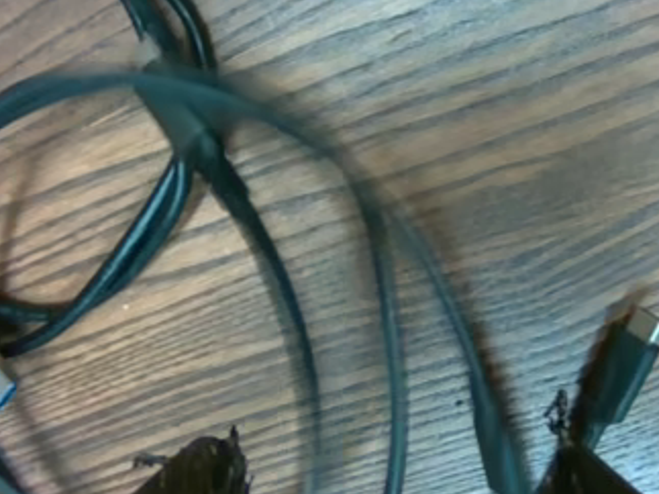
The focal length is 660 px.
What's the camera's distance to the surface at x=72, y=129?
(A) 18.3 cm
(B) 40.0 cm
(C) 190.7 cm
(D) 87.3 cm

(A) 18.3 cm

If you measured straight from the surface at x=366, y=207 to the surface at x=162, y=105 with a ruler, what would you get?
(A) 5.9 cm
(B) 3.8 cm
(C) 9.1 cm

(A) 5.9 cm

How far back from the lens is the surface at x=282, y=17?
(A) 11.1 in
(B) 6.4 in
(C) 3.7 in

(B) 6.4 in

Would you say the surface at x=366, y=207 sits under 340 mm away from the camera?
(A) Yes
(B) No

(A) Yes

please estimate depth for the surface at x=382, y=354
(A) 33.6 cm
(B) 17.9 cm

(B) 17.9 cm

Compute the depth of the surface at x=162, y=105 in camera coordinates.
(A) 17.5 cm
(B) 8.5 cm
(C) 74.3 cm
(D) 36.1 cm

(A) 17.5 cm

